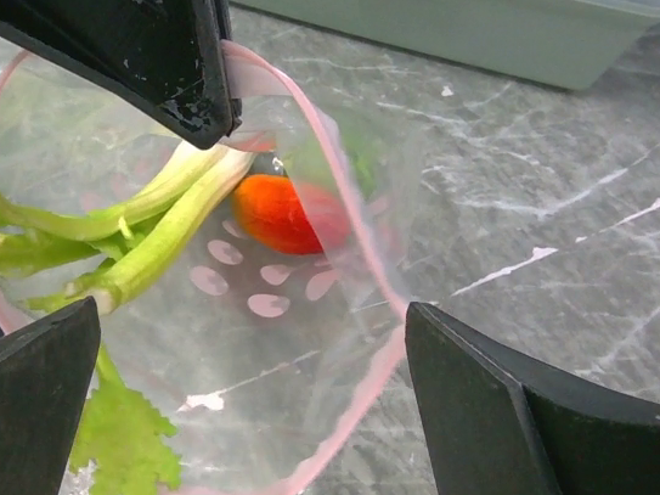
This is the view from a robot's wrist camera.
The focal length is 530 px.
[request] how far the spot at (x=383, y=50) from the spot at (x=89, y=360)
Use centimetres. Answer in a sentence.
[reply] The distance of the spot at (x=383, y=50) from the spot at (x=89, y=360) is about 47.5 cm.
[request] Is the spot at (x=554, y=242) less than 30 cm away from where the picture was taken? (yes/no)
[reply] No
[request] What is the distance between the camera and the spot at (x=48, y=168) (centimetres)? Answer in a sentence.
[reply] The range from the camera to the spot at (x=48, y=168) is 44.8 cm.
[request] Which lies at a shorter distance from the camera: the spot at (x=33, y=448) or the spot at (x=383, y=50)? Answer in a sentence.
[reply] Weighing the spot at (x=33, y=448) against the spot at (x=383, y=50) for camera distance, the nearer is the spot at (x=33, y=448).
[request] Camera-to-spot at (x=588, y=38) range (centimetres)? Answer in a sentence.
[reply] Along the camera's viewing axis, the spot at (x=588, y=38) is 46.2 cm out.
